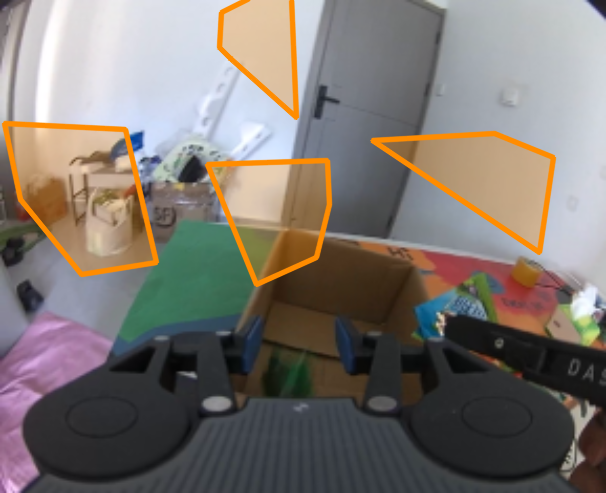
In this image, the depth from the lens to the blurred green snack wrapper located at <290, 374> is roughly 25 cm.
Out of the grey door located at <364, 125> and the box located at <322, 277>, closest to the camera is the box.
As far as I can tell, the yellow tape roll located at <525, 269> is 54 cm from the camera.
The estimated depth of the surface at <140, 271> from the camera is 142 cm.
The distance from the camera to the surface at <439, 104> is 153 cm.
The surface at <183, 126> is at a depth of 161 cm.
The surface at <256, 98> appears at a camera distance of 158 cm.
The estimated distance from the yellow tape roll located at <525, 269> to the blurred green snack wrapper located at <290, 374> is 65 cm.
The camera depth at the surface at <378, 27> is 138 cm.
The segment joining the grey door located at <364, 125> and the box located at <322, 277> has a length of 174 cm.
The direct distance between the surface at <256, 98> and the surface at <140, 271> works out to 127 cm.
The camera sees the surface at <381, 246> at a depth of 56 cm.
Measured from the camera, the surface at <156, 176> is 144 cm away.
